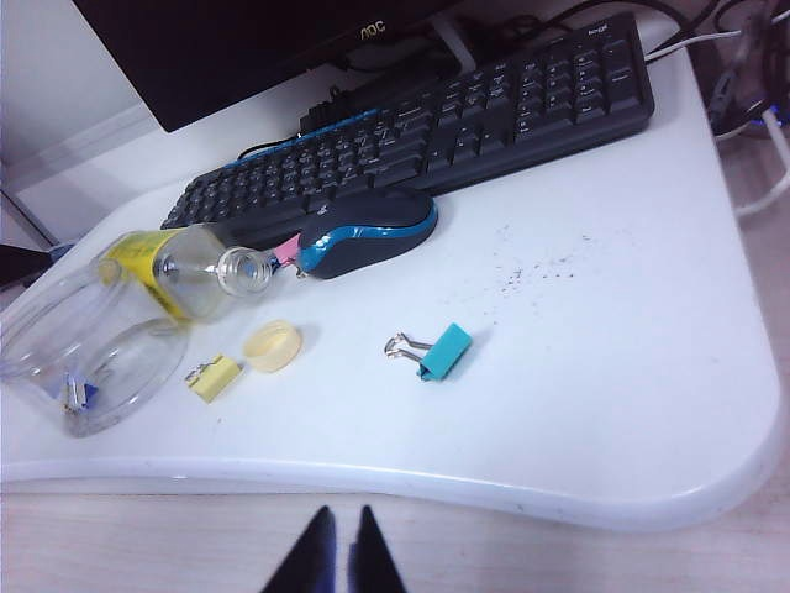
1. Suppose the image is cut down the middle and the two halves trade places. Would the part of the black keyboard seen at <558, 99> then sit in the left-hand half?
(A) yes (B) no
A
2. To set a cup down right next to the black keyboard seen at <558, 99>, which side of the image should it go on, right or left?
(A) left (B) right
B
